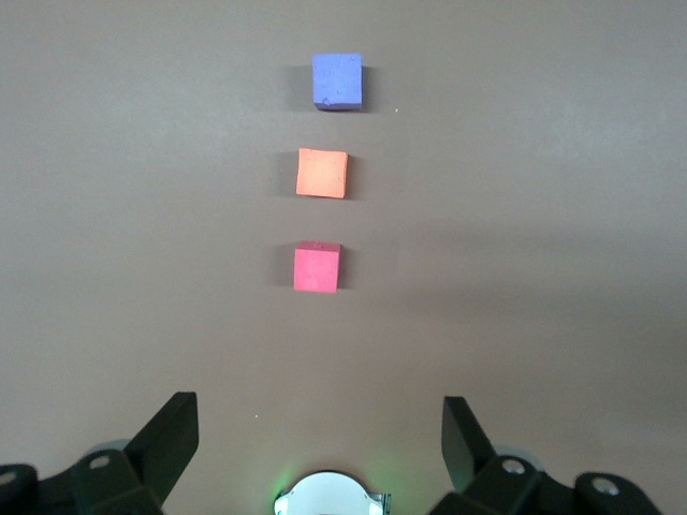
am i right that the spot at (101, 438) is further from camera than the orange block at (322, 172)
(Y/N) Y
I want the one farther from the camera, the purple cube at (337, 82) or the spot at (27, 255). spot at (27, 255)
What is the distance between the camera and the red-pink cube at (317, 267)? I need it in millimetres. 576
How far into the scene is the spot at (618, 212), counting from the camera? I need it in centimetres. 60.8
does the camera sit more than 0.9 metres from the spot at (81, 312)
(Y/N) N
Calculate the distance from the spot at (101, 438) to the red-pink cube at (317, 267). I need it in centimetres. 50.3
